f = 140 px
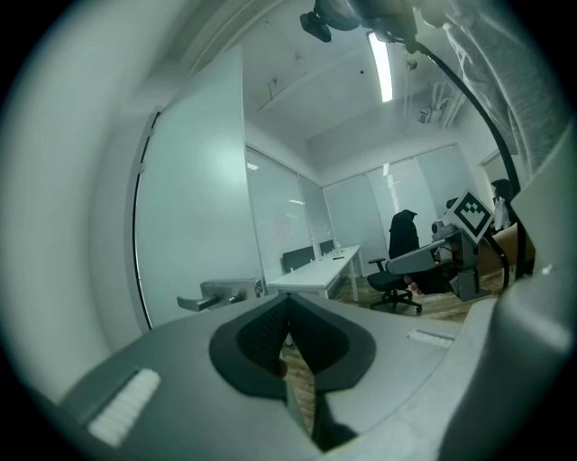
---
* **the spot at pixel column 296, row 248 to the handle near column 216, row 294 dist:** 1.58 metres
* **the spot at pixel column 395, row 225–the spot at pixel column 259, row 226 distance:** 1.62 metres
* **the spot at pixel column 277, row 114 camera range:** 2.23 metres
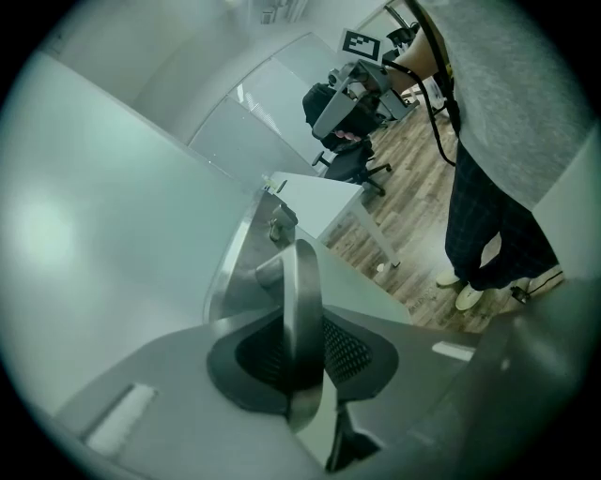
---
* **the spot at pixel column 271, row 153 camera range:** 2.27 metres
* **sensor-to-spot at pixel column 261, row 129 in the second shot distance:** 2.04 metres
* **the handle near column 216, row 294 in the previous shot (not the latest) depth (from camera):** 0.25 metres
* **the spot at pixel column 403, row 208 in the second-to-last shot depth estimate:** 2.28 metres
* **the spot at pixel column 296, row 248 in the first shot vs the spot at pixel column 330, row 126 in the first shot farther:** The spot at pixel column 330, row 126 in the first shot
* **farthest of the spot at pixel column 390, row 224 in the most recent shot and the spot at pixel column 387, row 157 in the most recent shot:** The spot at pixel column 387, row 157 in the most recent shot
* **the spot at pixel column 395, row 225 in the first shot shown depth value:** 1.43 metres
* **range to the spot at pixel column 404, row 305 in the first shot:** 1.25 metres
